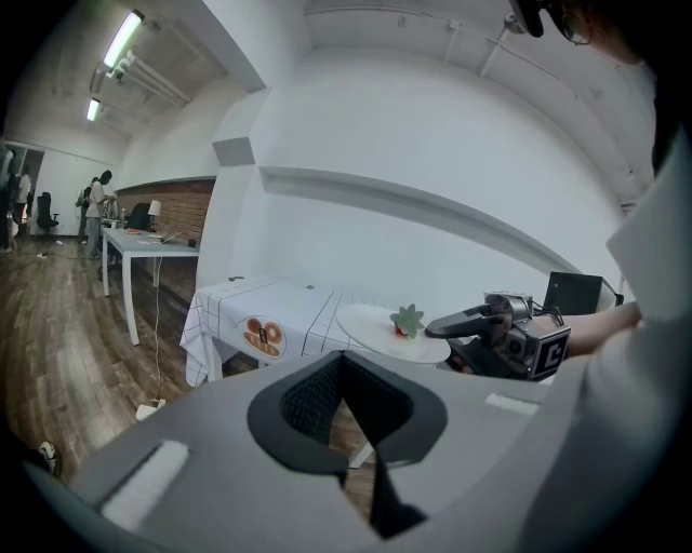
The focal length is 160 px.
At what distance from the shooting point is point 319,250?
1102mm

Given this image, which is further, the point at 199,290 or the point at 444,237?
the point at 444,237

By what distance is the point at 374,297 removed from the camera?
107.8 cm

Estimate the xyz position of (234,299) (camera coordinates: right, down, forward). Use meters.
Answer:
(-0.360, 0.082, 0.464)

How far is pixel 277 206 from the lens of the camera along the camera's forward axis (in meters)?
1.120

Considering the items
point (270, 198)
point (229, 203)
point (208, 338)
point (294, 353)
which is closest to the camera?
point (294, 353)

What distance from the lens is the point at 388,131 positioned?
82.8 cm

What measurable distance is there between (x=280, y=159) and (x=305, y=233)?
1.824 ft

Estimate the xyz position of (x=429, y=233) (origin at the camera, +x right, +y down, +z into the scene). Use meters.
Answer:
(0.563, -0.272, 1.004)

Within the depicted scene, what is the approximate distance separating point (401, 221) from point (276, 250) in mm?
907

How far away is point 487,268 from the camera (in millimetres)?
964

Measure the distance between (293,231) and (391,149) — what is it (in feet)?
2.790

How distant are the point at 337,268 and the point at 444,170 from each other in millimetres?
937

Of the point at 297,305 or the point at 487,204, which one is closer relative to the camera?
the point at 297,305

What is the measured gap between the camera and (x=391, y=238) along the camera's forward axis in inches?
40.84

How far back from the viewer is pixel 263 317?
0.429 meters

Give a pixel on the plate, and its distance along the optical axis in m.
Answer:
(388, 331), 0.208 m

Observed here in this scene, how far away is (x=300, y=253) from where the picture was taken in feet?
3.677

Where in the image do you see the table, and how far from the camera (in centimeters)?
(260, 314), 43.2 centimeters
